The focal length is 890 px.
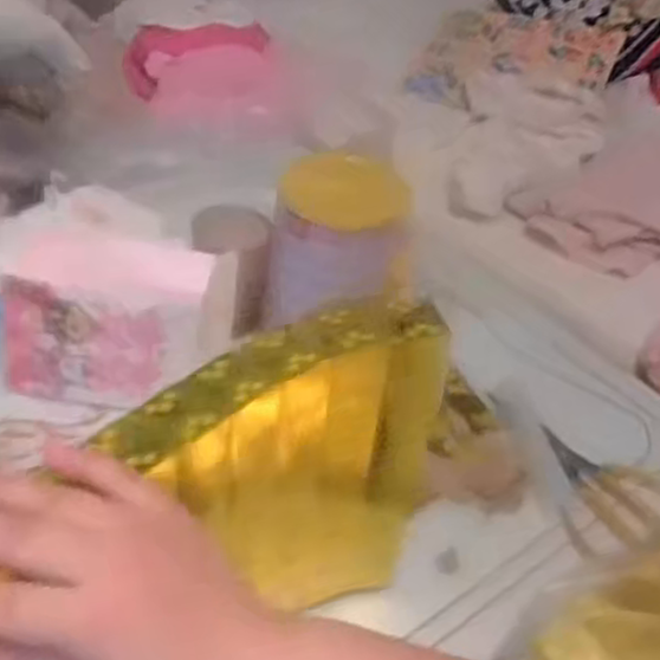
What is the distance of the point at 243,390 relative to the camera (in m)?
0.426

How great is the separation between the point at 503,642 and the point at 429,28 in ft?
3.980

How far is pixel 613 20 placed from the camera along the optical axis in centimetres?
159.1

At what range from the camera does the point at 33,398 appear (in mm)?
699

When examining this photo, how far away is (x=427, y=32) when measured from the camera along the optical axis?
1.553 m

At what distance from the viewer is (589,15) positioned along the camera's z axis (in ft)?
5.288

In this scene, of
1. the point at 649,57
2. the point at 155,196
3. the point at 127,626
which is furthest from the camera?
the point at 649,57

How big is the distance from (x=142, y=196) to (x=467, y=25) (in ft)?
2.717

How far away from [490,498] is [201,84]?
72.4cm

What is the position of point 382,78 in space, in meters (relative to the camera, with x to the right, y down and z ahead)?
(0.080, -0.395, 1.436)

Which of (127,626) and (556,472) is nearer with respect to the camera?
(127,626)

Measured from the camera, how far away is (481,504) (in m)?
0.707

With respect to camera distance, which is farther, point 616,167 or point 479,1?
point 479,1

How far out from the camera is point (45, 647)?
12.08 inches

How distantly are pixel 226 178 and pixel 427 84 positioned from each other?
637 mm

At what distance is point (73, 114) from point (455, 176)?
19.30 inches

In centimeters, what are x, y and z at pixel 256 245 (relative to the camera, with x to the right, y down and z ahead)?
(-6.3, -7.1, 74.8)

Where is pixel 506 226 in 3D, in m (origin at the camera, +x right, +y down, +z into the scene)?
(0.220, -0.129, 1.152)

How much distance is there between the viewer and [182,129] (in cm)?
101.7

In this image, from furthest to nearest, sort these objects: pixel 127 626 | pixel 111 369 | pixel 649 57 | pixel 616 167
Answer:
pixel 649 57 > pixel 616 167 > pixel 111 369 > pixel 127 626

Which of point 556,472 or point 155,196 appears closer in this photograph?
point 556,472

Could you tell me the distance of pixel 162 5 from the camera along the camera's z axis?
1.513 metres

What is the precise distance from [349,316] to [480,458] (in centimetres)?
30.4
